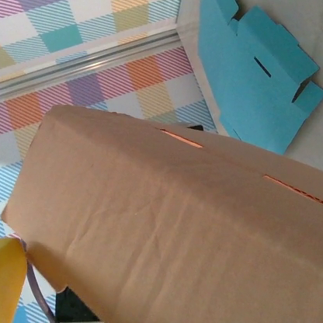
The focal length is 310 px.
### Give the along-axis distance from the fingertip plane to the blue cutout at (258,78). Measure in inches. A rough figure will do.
14 inches in the pointing direction.

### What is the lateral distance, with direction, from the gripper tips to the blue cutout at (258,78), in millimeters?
Looks like 146 millimeters to the right.

